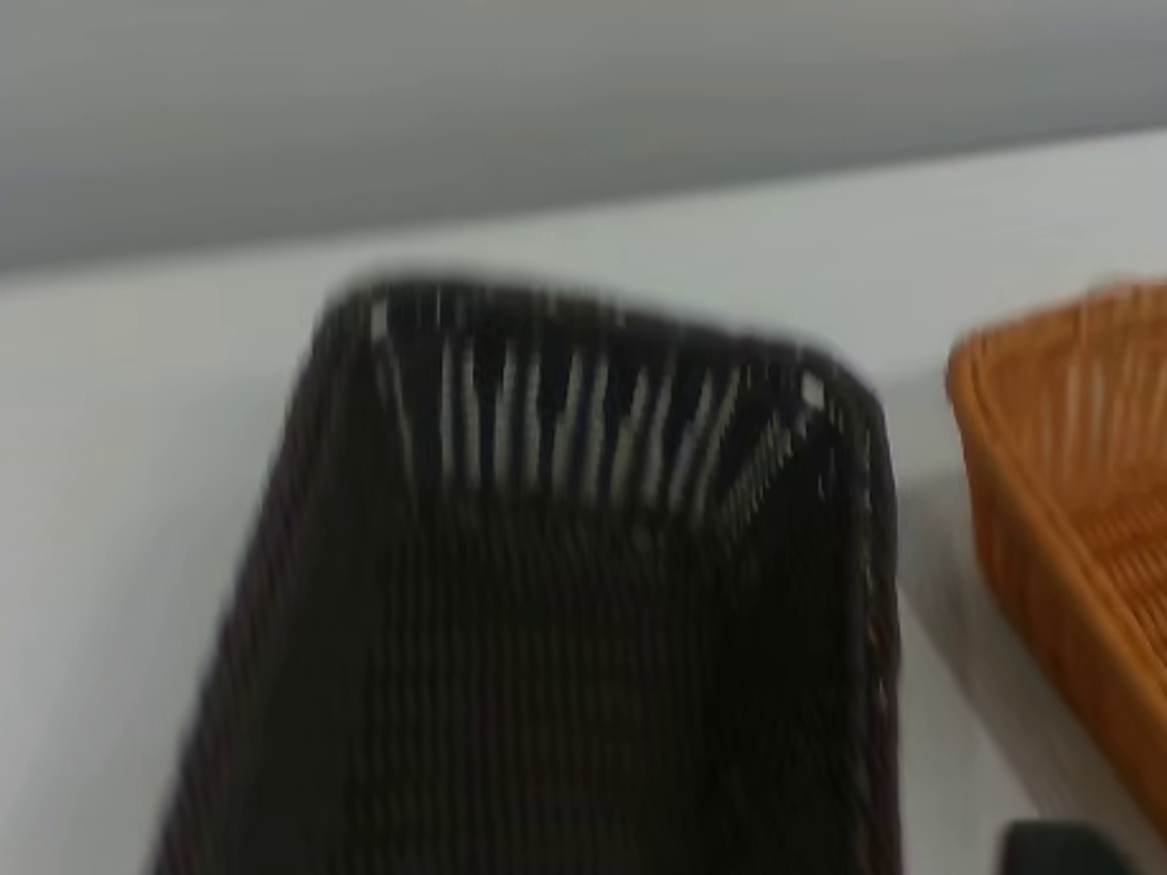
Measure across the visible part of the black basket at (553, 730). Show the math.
True span: about 20.6 cm
Edge pixels: (198, 707), (893, 753)
Span in the image = sqrt((893 - 198)^2 + (753 - 707)^2) = 697 px
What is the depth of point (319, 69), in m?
0.720
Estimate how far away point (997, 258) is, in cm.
77.5
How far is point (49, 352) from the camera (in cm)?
65.8
